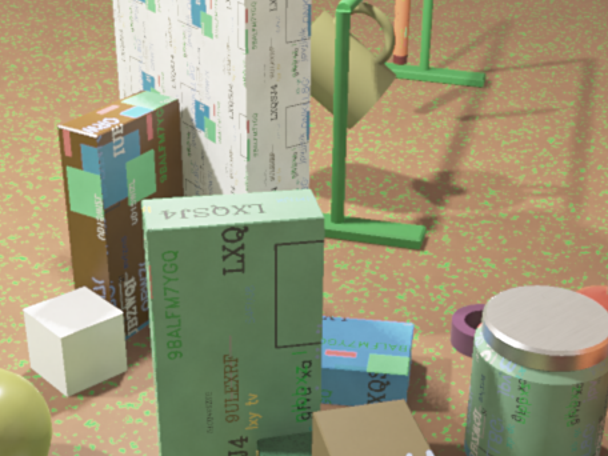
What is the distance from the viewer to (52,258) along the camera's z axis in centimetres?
92.5

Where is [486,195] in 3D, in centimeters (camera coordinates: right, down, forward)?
(18.3, -3.3, 105.3)

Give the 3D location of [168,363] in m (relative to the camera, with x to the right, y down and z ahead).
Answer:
(-0.077, 0.077, 0.607)

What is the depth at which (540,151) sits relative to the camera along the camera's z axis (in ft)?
3.81

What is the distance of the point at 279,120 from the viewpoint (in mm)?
751

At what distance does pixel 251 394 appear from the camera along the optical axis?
62.8 cm

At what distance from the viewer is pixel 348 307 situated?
854 millimetres

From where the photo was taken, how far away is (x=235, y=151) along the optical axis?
2.482ft

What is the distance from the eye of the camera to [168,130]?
79.0 centimetres

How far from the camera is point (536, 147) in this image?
3.841 feet

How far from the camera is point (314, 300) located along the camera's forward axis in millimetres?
607
